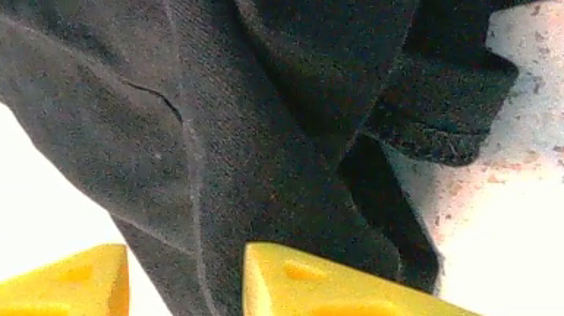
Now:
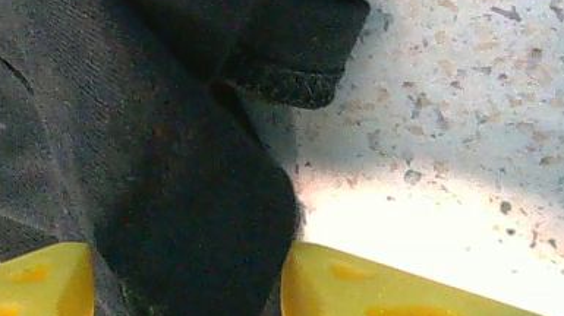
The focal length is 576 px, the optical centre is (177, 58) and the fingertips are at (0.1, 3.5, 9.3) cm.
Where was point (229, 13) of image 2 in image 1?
[368, 81]
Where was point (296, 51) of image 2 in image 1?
[440, 112]
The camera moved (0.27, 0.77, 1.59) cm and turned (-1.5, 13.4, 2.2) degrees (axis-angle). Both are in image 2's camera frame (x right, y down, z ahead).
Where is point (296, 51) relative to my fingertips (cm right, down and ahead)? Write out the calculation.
Same point in image 1: (440, 112)
Lens distortion: small
Without the rotation = (440, 112) rotated by (1.5, -13.4, -2.2) degrees = (292, 86)
Parallax in y = 86 − 51 = 35 px
Pixels from centre = 86 − 58 = 28 px
Depth = (focal length × move down − pixels from centre × move ahead) ÷ parallax = (576 × 0.77 − 28 × 1.59) ÷ 35 = (443.52 − 44.52) ÷ 35 = 399 ÷ 35 = 11.4 cm
Right of the camera = (x − centre x) × depth ÷ focal length = (296 − 177) × 11.4 ÷ 576 = 2.4 cm
Down from the camera = (y − centre y) × depth ÷ focal length = (51 − 58) × 11.4 ÷ 576 = -0.1 cm
Offset = (right, down, depth) − fingertips = (2.4, -0.1, 11.4) − (0.1, 3.5, 9.3) = (2.3, -3.6, 2.1) cm
If I closed now, would that point be between the fingertips? no
